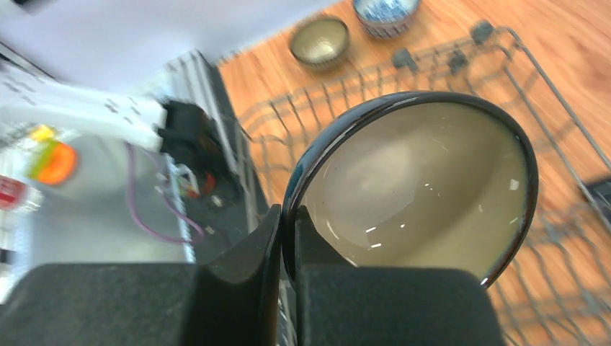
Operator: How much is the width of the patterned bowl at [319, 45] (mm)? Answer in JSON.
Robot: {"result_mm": 114}
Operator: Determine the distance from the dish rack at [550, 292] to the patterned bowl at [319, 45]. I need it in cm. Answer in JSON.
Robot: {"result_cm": 53.6}
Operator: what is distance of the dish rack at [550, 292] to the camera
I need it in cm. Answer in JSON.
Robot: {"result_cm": 37.7}
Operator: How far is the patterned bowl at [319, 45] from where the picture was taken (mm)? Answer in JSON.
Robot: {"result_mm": 612}
